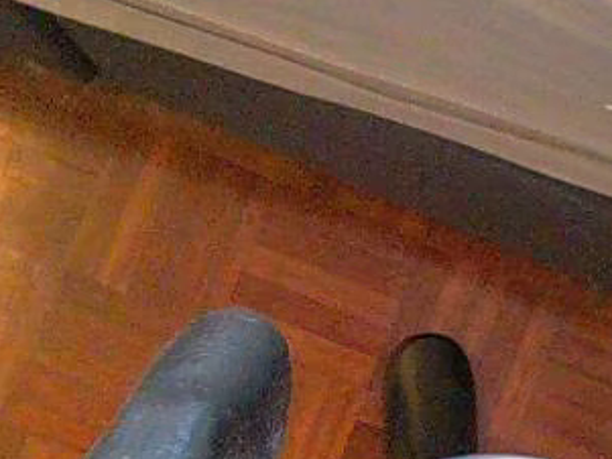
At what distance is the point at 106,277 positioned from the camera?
67.3cm

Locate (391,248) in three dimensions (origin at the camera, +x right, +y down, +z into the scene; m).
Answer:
(0.069, 0.017, 0.655)

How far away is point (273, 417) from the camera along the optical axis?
95 millimetres

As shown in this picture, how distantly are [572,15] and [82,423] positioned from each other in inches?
20.91

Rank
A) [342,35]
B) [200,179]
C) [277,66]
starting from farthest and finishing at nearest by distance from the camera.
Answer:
[200,179] → [277,66] → [342,35]

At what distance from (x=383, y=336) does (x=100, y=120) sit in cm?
27.7

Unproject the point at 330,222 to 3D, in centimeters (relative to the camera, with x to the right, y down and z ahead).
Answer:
(2.1, -0.4, 66.0)

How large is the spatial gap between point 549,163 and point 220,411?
0.31 meters

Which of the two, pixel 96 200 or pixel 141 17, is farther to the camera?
pixel 96 200

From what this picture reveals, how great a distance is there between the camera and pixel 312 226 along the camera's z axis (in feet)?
2.17

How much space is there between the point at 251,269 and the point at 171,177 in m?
0.09

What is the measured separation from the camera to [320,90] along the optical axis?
0.38m

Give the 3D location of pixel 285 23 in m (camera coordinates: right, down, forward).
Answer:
(-0.007, -0.081, 0.342)

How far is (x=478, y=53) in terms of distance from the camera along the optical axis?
0.30m

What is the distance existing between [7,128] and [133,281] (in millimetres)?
152

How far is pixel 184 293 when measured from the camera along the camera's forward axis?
2.186ft

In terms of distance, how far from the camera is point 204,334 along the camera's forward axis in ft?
0.32

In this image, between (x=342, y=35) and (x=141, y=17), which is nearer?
(x=342, y=35)

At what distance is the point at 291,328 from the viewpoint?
25.88 inches

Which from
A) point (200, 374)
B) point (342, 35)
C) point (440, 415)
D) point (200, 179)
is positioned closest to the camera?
point (200, 374)

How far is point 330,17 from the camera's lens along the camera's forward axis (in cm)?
32.4

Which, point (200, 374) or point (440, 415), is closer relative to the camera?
point (200, 374)

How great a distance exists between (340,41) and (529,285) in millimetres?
369
